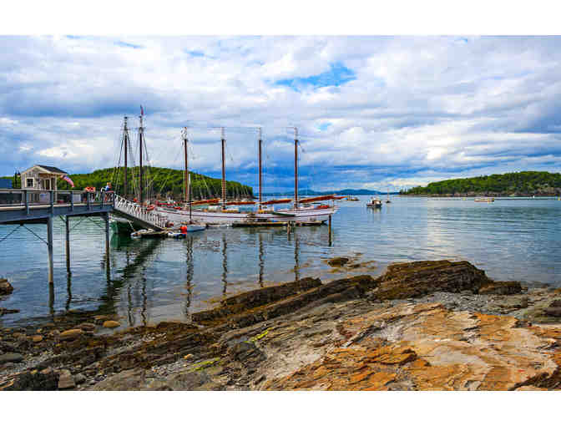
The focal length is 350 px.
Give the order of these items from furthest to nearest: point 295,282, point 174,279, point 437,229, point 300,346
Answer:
point 437,229 → point 174,279 → point 295,282 → point 300,346

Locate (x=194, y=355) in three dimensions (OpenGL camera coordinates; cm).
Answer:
(-266, -442, -1084)

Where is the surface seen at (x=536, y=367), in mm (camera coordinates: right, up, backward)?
(5414, -3277, -7387)

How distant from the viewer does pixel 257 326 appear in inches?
512

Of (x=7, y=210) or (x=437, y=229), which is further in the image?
(x=437, y=229)

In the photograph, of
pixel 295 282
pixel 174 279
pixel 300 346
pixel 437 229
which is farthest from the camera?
pixel 437 229

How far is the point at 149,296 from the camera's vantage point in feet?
64.3

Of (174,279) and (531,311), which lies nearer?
(531,311)

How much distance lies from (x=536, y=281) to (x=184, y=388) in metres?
24.0

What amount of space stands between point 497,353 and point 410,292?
975cm

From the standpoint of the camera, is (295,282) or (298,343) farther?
(295,282)

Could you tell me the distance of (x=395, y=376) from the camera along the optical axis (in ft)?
24.8

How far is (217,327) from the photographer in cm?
1329

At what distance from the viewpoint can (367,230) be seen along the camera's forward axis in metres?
62.1

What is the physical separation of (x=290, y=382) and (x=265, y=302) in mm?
8781

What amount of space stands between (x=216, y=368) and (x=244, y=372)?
0.87 meters

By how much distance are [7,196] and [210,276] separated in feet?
42.3

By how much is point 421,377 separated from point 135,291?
58.8 feet

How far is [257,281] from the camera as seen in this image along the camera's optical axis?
23359 mm

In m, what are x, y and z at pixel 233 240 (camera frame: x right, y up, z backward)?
(-6.49, -3.74, -48.06)

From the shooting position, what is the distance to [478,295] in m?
18.1

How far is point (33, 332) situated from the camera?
538 inches

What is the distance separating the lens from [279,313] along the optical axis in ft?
47.8
